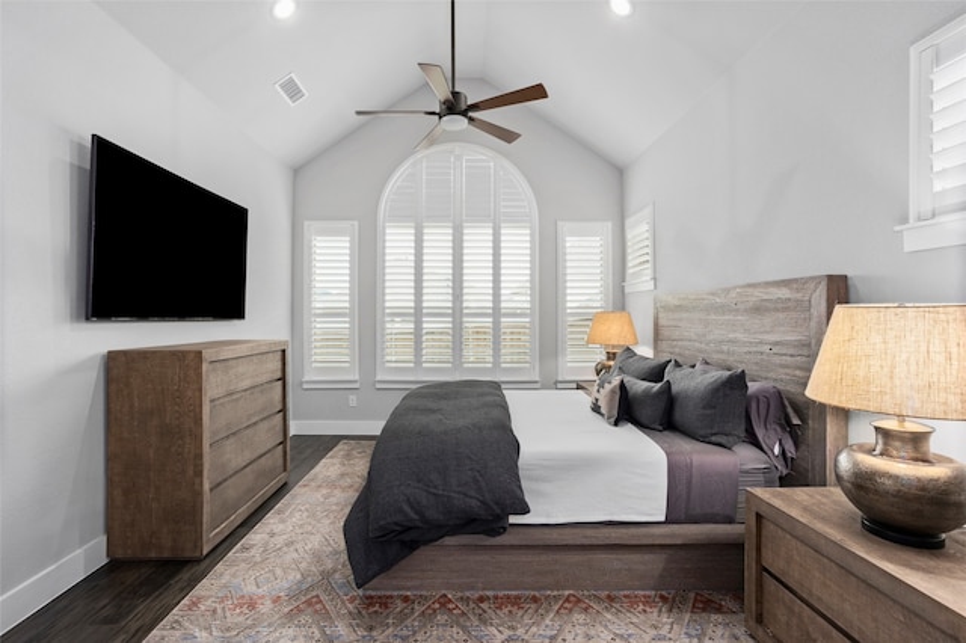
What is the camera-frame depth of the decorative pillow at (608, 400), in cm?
252.6
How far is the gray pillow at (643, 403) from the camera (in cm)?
241.6
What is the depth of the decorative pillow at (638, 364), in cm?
299.7
